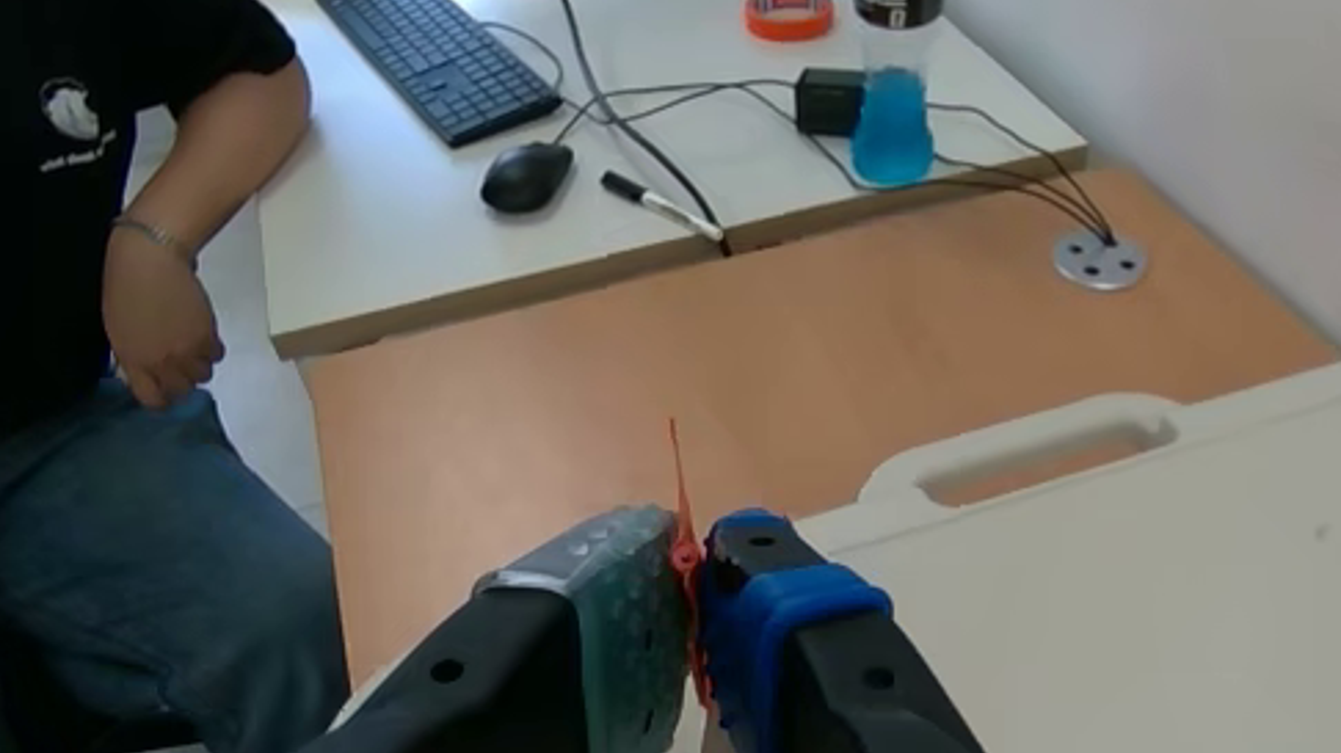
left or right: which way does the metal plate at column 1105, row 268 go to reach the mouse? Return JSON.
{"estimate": "left"}
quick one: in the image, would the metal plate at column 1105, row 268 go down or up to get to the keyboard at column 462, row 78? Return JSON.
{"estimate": "up"}
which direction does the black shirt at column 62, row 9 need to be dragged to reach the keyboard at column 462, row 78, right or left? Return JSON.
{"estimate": "right"}
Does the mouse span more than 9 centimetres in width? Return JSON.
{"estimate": false}
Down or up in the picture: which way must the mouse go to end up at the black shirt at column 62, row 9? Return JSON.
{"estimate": "up"}
